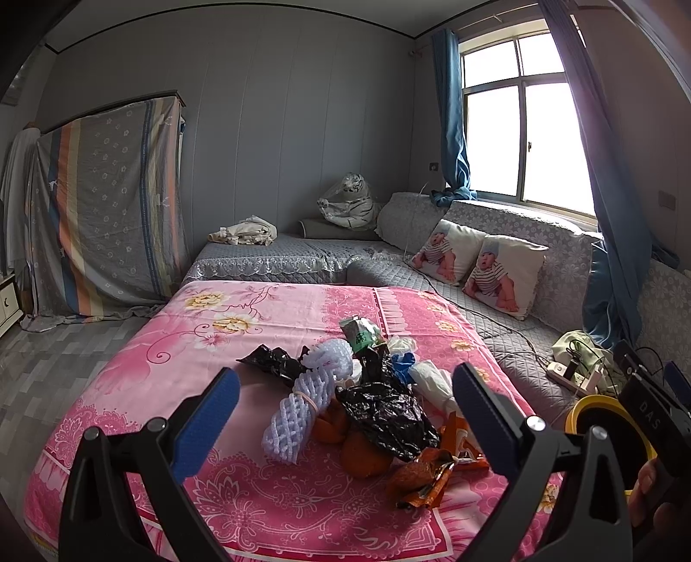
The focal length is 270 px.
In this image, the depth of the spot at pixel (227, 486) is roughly 8 inches.
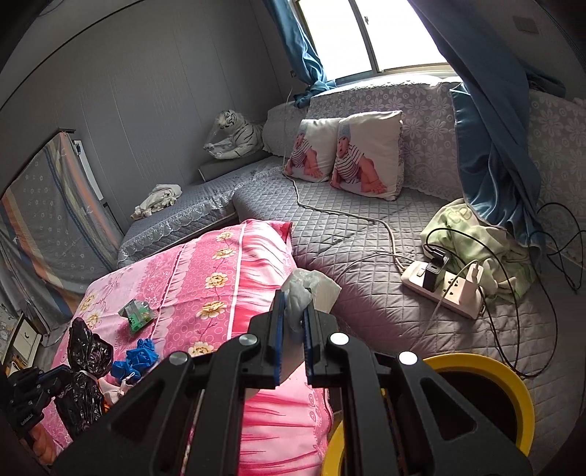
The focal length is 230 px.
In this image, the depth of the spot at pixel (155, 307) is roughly 16 inches.
